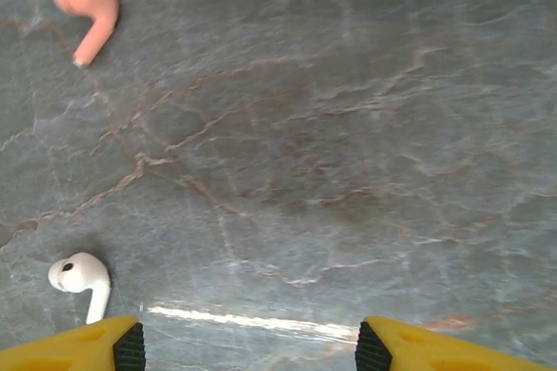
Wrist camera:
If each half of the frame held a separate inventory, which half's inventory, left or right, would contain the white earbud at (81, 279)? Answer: Left
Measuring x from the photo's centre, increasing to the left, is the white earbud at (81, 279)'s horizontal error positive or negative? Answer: Positive
